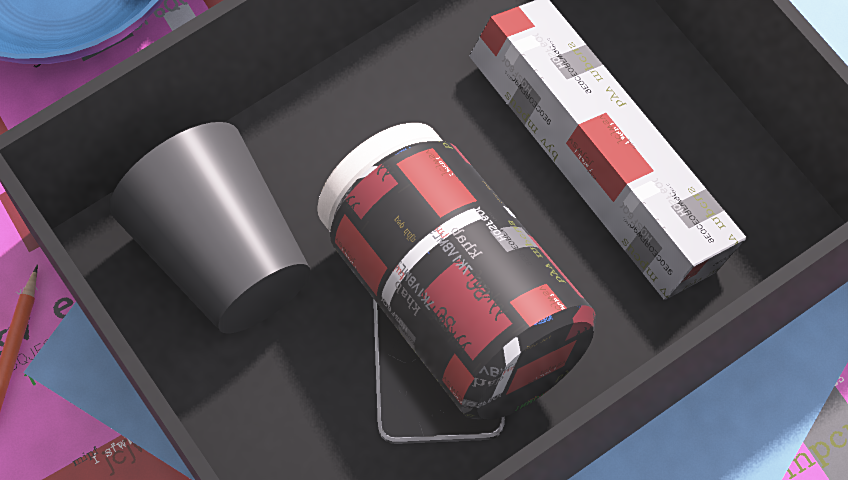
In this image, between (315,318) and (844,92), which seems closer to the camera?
(844,92)

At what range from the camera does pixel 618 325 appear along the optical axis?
0.976 m

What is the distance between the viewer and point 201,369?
3.175 ft

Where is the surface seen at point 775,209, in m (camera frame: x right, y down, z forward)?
(0.206, -0.018, 1.002)

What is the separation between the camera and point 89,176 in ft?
3.197

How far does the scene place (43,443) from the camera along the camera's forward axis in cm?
95.6

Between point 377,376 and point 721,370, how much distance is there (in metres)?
0.195

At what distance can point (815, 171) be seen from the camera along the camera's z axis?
0.994 m

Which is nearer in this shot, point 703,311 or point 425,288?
point 425,288

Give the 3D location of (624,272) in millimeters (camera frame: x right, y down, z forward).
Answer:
(116, 19, 988)

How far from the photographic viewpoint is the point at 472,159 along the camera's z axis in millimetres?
1014

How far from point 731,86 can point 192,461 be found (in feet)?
1.344

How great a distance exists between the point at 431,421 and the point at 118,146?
0.235 metres

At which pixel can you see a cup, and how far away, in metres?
(212, 226), 0.916 metres

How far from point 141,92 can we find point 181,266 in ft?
0.322

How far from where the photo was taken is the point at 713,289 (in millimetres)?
984

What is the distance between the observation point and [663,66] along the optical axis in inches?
40.79

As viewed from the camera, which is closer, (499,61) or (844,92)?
(844,92)
